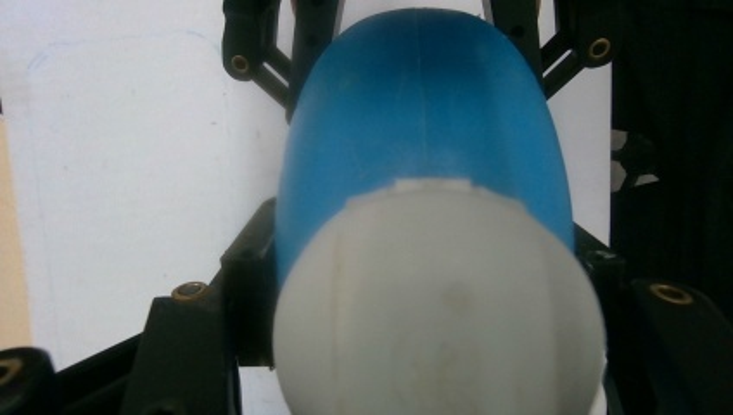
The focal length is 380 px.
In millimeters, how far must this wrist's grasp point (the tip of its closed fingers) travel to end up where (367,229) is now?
54

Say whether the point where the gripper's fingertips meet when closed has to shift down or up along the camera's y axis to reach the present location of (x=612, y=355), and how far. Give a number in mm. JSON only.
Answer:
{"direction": "down", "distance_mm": 22}

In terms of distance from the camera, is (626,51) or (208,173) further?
(626,51)

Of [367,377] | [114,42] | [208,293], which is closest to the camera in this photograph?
[367,377]

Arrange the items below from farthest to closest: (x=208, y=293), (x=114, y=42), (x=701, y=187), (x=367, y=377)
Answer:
(x=701, y=187) > (x=114, y=42) > (x=208, y=293) > (x=367, y=377)

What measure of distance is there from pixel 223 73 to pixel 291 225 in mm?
277

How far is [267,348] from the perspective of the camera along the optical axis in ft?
0.263

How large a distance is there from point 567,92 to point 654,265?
0.234 metres

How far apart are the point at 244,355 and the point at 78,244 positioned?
1.110 feet

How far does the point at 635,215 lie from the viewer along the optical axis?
410 mm

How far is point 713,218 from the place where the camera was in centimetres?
36.7

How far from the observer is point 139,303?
32.8cm

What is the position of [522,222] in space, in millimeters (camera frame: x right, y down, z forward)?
(25, 2, 61)

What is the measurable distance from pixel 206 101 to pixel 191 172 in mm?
60

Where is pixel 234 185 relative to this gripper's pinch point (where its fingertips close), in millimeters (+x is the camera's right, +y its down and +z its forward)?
(-120, -26, 199)

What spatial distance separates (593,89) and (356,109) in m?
0.282

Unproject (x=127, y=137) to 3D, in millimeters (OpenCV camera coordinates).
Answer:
(-204, -60, 317)

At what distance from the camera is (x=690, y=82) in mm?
368

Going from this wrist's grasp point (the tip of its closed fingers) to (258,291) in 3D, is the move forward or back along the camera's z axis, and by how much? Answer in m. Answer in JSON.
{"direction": "back", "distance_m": 0.036}

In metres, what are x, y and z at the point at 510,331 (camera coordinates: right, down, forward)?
(0.021, 0.018, 0.053)

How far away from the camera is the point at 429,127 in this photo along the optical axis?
0.227 feet

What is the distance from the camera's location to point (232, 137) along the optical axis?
309 millimetres

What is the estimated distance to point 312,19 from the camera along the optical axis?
82 millimetres

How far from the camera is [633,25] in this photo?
373 mm

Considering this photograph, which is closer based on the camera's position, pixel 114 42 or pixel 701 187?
pixel 114 42

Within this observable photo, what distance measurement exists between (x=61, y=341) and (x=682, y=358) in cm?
44.2

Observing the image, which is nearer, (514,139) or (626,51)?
(514,139)
